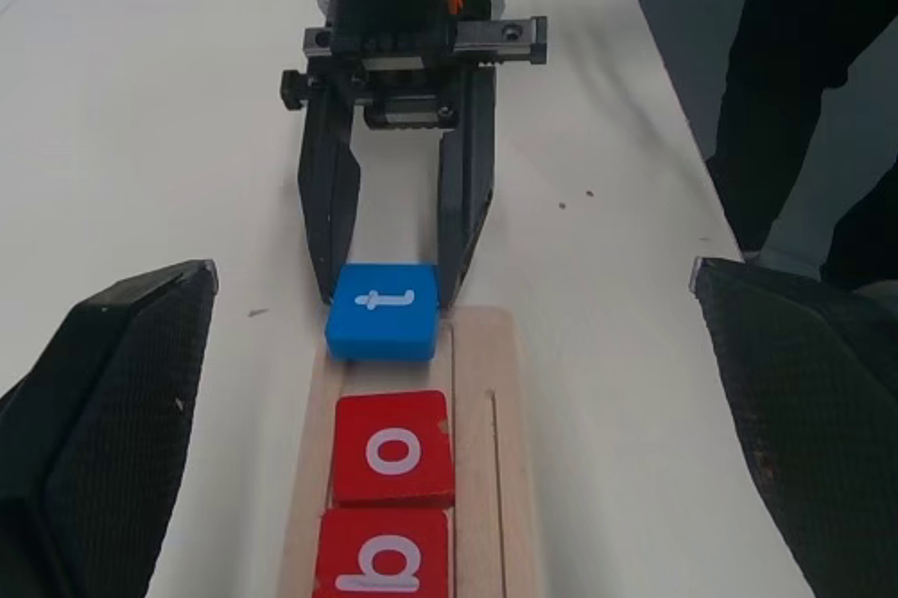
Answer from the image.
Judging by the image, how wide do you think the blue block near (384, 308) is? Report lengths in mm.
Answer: 32 millimeters
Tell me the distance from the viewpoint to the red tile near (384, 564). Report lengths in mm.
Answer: 161 millimeters
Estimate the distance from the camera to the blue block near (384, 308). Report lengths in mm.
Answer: 210 millimeters
